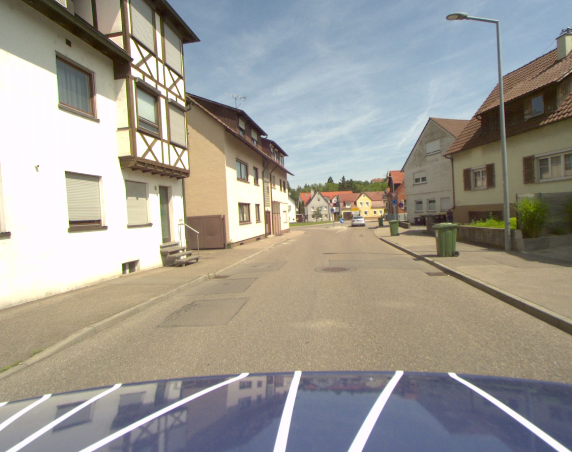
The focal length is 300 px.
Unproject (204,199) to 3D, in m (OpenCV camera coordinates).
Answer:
(-4.56, -1.48, 17.11)

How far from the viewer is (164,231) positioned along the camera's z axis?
452 inches

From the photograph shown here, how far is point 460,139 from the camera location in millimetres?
19158

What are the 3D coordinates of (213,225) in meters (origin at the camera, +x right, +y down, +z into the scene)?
(-4.02, -0.03, 16.96)

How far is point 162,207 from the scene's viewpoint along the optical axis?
11370 millimetres

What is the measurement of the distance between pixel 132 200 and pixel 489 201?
58.4ft

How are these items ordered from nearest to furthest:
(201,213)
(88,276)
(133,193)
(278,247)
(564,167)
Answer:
(88,276) < (133,193) < (564,167) < (201,213) < (278,247)

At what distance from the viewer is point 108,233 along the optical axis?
858cm

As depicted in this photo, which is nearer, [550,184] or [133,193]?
[133,193]

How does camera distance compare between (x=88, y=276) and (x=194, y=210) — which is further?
(x=194, y=210)

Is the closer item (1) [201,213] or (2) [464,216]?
(1) [201,213]

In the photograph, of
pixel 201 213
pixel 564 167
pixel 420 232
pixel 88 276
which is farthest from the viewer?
pixel 420 232

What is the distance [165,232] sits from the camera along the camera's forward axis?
11.5 meters

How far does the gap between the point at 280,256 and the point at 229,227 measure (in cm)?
429

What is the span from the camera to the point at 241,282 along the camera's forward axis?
8.48 m

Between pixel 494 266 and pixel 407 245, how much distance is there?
6.41 meters

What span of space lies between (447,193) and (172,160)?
26.1 meters

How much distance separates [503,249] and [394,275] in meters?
5.00

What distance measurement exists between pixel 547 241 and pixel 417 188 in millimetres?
24067

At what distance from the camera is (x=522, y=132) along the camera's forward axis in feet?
45.6

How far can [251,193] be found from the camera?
20853 mm

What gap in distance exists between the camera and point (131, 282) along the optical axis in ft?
29.0

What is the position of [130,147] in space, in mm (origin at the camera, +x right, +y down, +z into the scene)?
(-4455, -2264, 8796)
